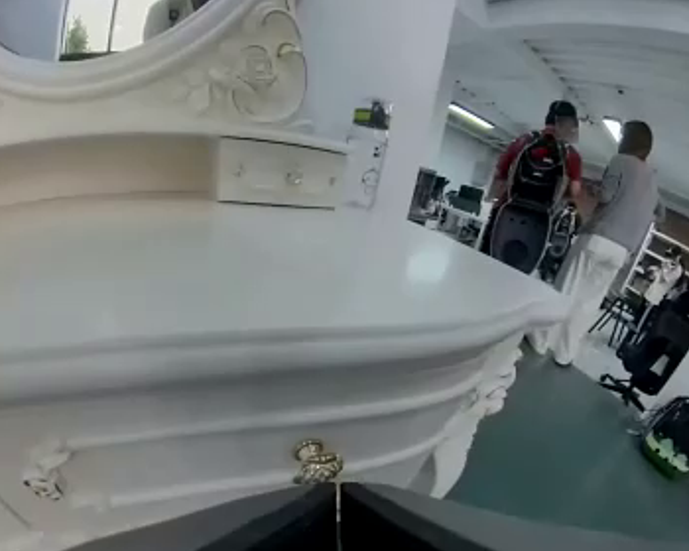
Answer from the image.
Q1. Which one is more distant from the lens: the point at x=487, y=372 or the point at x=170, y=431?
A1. The point at x=487, y=372 is the farther one.

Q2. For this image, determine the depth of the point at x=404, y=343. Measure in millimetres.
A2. Depth: 140 mm.

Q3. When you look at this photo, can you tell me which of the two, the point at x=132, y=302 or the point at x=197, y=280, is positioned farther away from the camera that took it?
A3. the point at x=197, y=280

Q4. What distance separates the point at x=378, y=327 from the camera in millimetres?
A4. 137 mm.

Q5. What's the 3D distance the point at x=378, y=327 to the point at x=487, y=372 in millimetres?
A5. 214 mm or so.

